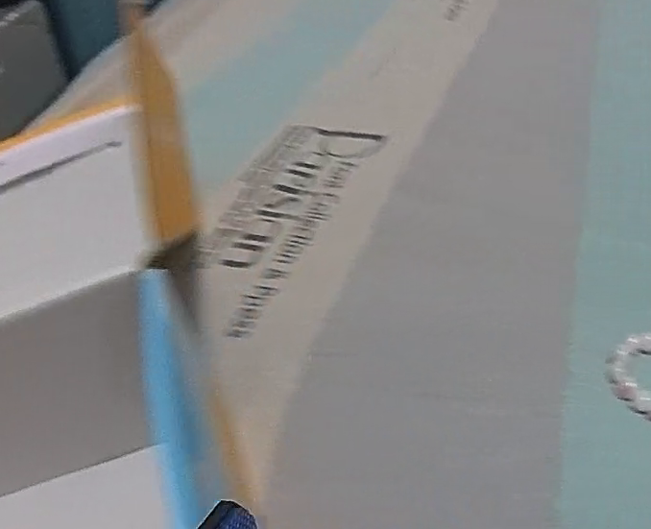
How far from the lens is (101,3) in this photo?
902mm

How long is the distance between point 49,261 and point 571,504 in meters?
0.43

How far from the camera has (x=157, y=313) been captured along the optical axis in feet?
0.74

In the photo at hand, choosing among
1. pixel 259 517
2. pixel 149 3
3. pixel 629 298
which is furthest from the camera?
pixel 149 3

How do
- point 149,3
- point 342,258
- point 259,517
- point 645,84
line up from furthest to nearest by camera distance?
1. point 149,3
2. point 645,84
3. point 342,258
4. point 259,517

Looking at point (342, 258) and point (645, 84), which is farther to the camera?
point (645, 84)

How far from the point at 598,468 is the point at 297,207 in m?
0.30

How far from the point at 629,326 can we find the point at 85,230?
413 mm

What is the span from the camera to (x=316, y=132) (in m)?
0.56

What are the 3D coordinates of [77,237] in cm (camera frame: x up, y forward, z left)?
(2.7, 46.0, 20.8)

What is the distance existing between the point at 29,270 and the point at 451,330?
0.35 meters

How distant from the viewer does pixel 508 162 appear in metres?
0.48

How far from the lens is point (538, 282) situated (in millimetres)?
369

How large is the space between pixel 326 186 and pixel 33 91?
2.025 ft

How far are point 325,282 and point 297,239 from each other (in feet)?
0.18

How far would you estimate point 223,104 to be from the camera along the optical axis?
2.091ft

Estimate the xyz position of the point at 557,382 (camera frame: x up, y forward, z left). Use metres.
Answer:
(-0.066, 0.307, -0.129)

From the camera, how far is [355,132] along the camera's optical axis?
54.9 centimetres

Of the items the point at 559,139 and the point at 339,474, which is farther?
the point at 559,139

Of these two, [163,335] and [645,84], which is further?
[645,84]

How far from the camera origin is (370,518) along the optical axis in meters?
0.27

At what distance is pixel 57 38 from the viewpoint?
2.817ft

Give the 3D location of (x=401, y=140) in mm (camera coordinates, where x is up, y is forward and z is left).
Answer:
(112, 526, -65)
